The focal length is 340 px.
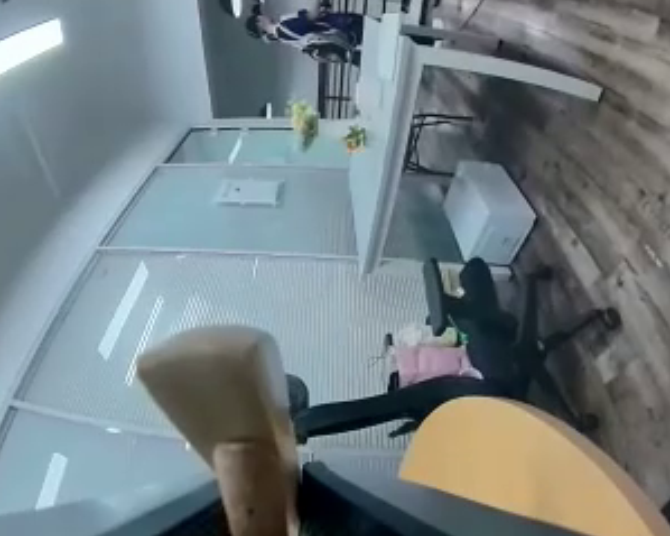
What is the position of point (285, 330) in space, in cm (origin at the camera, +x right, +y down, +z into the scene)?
(-22.2, 28.5, 150.1)

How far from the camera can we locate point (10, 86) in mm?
1762

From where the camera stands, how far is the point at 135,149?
2777mm

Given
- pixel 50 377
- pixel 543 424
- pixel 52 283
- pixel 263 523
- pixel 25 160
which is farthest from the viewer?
pixel 25 160

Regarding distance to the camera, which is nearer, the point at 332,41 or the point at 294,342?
the point at 294,342

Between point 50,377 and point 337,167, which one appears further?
point 337,167

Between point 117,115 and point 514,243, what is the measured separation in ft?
12.51

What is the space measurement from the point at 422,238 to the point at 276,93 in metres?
3.02

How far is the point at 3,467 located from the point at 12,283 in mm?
1198

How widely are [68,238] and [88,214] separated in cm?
27.8

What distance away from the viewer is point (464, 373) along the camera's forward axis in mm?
974

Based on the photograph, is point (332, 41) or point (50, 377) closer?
point (50, 377)

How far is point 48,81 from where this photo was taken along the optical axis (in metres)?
2.14

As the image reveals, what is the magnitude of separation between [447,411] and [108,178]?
2.95 m

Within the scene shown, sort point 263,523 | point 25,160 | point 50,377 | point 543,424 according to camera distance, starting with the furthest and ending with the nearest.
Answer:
point 25,160, point 50,377, point 543,424, point 263,523

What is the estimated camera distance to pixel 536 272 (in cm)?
132.0

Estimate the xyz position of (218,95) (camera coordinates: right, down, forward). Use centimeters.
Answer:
(-126.0, -197.1, 347.1)

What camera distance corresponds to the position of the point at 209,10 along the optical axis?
3.30 metres

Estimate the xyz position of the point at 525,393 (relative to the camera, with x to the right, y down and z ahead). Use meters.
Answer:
(0.766, 0.480, 1.219)

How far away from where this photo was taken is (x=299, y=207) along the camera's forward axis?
2.20 meters

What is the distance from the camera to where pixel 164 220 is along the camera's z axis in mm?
2027

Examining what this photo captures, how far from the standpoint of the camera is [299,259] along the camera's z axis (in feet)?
6.07

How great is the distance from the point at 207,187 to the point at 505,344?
7.063 ft
